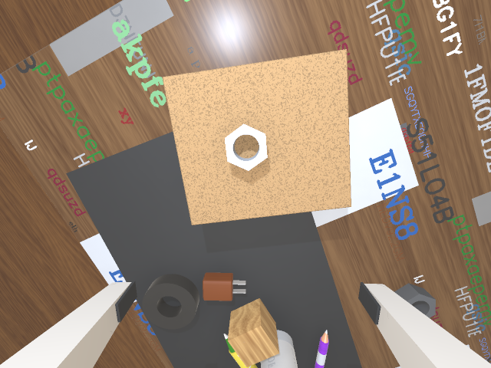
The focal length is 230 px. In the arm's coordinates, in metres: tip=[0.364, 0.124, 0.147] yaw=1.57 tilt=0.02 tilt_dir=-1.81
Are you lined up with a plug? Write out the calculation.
Plug: at (220, 287)
Going straight down, the gripper lands at: (249, 206)
Error right in the image ~ -0.035 m
Error up in the image ~ -0.119 m
Image right, in the arm's axes = (cos(yaw), sin(yaw)) = (cos(1.57), sin(1.57)) = (0.001, 1.000)
Image up, in the arm's axes = (-sin(yaw), cos(yaw)) = (-1.000, 0.001)
Move = error right * image right + error up * image up = -0.035 * (0.001, 1.000) + (-0.119) * (-1.000, 0.001) = (0.119, -0.035) m
Target = tip + move = (0.364, 0.124) + (0.119, -0.035) = (0.483, 0.089) m
Distance to move = sqrt(0.119**2 + (-0.035)**2) = 0.124 m
Lined up (within 0.02 m)? 0.124 >= 0.02, so no
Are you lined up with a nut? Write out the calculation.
Nut: at (245, 162)
Going straight down, the gripper lands at: (249, 206)
Error right in the image ~ -0.003 m
Error up in the image ~ 0.043 m
Image right, in the arm's axes = (cos(yaw), sin(yaw)) = (cos(1.57), sin(1.57)) = (0.001, 1.000)
Image up, in the arm's axes = (-sin(yaw), cos(yaw)) = (-1.000, 0.001)
Move = error right * image right + error up * image up = -0.003 * (0.001, 1.000) + 0.043 * (-1.000, 0.001) = (-0.043, -0.003) m
Target = tip + move = (0.364, 0.124) + (-0.043, -0.003) = (0.321, 0.121) m
Distance to move = sqrt((-0.043)**2 + (-0.003)**2) = 0.043 m
Lined up (within 0.02 m)? 0.043 >= 0.02, so no
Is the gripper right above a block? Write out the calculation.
Block: at (253, 333)
Going straight down, the gripper lands at: (249, 206)
Error right in the image ~ 0.005 m
Error up in the image ~ -0.162 m
Image right, in the arm's axes = (cos(yaw), sin(yaw)) = (cos(1.57), sin(1.57)) = (0.001, 1.000)
Image up, in the arm's axes = (-sin(yaw), cos(yaw)) = (-1.000, 0.001)
Move = error right * image right + error up * image up = 0.005 * (0.001, 1.000) + (-0.162) * (-1.000, 0.001) = (0.162, 0.005) m
Target = tip + move = (0.364, 0.124) + (0.162, 0.005) = (0.526, 0.129) m
Distance to move = sqrt(0.162**2 + 0.005**2) = 0.162 m
Lined up (within 0.02 m)? 0.162 >= 0.02, so no
